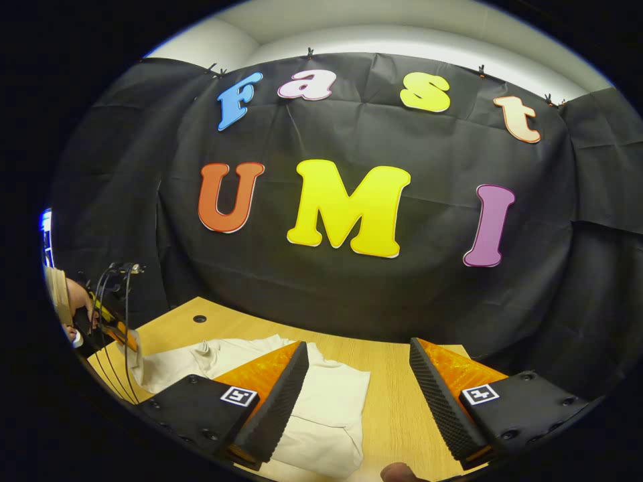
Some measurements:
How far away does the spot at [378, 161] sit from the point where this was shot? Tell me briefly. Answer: Around 626 millimeters.
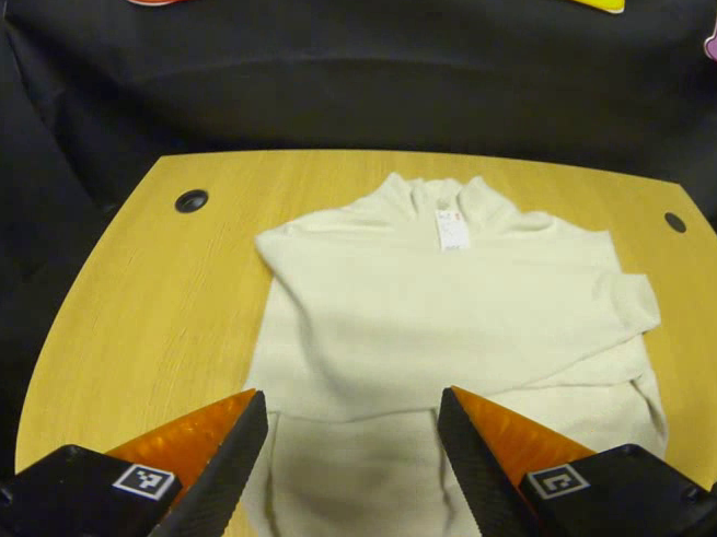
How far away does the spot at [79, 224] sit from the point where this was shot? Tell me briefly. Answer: Around 647 millimeters.
